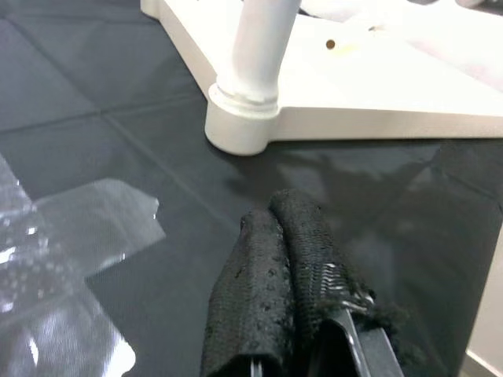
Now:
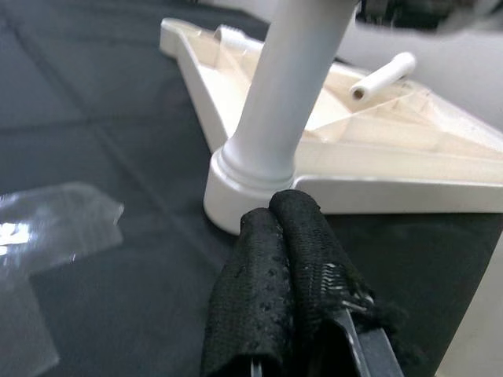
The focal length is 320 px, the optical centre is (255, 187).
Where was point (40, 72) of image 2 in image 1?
[39, 62]
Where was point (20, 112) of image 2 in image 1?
[30, 109]
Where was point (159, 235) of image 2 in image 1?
[198, 225]
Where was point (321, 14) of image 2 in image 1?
out of view
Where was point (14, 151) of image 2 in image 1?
[36, 151]
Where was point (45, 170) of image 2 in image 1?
[71, 168]
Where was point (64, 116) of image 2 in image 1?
[76, 109]
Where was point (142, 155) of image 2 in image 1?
[163, 144]
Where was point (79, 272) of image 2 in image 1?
[131, 271]
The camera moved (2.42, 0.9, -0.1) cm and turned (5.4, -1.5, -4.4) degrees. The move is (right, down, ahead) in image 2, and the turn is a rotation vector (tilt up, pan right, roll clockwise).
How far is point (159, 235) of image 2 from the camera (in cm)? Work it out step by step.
Same point in image 1: (198, 225)
Lens distortion: small
With the camera's turn undone = (198, 225) rotated by (-5.4, 1.5, 4.4) degrees = (202, 252)
Disparity in x = 202 - 159 = 43 px
Pixels from centre = 202 - 255 = -53 px
Depth = (focal length × move right - pixels from centre × move ahead) / disparity = (320 × 2.42 - (-53) × (-0.1)) / 43 = (774.4 - 5.3) / 43 = 769.1 / 43 = 17.9 cm
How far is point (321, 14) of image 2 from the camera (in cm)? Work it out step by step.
Same point in image 1: out of view, so can't triangulate
Depth by eye ≈ 13.1 cm
